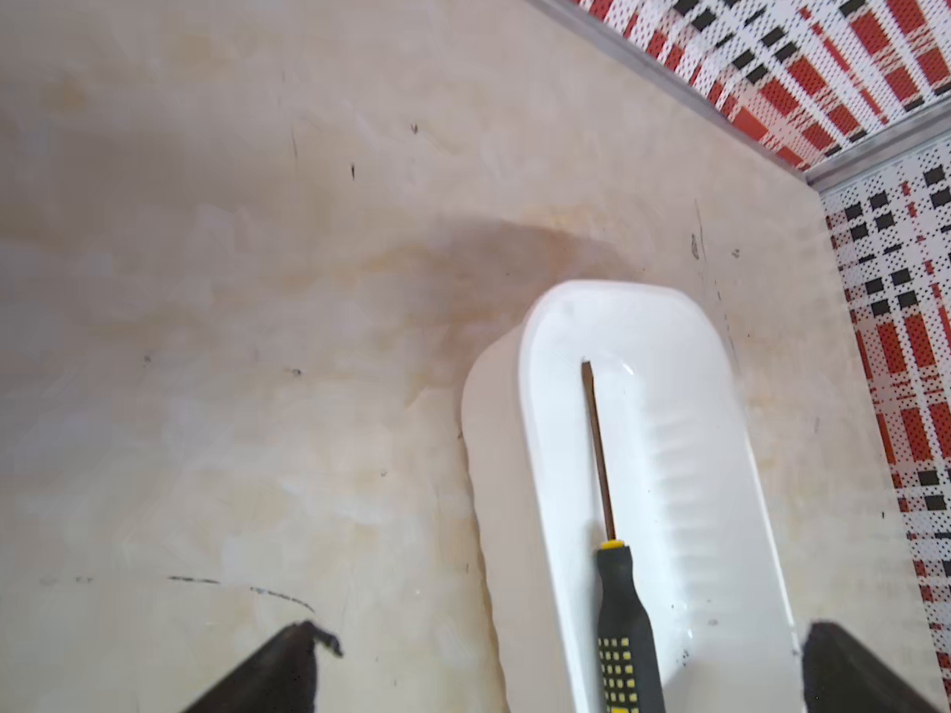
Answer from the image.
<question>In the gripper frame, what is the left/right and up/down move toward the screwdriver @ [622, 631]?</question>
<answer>Right: 3.5 centimeters; down: 13.6 centimeters</answer>
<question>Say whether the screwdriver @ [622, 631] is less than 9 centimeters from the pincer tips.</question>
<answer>No</answer>
